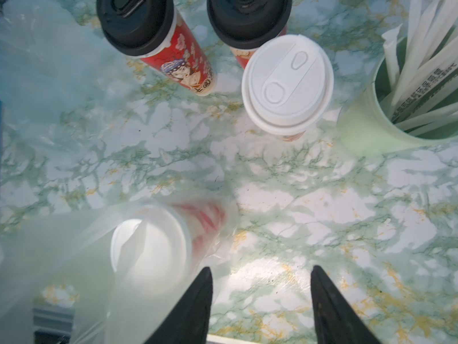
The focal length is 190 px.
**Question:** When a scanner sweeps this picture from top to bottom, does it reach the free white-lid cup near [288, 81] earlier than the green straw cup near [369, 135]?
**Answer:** yes

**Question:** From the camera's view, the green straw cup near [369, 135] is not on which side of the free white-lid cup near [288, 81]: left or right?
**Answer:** left

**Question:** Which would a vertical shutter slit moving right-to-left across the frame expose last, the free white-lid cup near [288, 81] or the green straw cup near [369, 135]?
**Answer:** the free white-lid cup

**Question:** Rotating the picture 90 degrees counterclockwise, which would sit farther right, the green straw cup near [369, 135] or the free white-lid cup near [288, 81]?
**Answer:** the green straw cup

